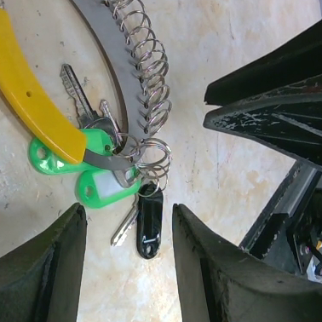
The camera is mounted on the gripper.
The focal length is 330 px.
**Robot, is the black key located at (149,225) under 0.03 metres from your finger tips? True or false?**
false

